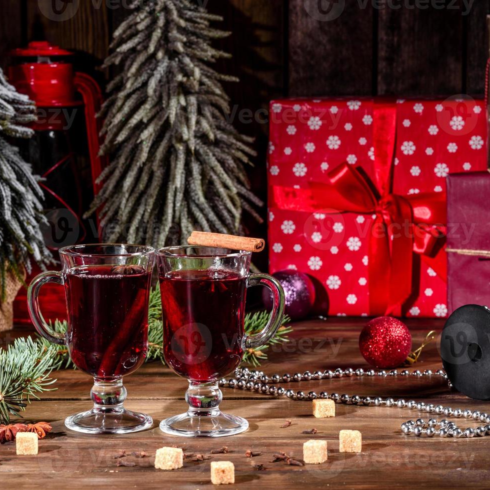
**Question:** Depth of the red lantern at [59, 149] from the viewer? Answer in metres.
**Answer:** 1.267 m, roughly.

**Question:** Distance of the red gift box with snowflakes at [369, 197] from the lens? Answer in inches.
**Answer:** 48.7 in from the camera.

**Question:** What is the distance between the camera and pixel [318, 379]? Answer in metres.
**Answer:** Somewhere near 1.053 m.

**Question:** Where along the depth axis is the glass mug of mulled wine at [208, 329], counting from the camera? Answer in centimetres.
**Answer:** It's roughly 91.8 cm from the lens.

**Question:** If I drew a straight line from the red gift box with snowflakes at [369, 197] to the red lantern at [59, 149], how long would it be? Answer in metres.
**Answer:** Roughly 0.318 m in a straight line.

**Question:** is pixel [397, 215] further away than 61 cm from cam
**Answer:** yes

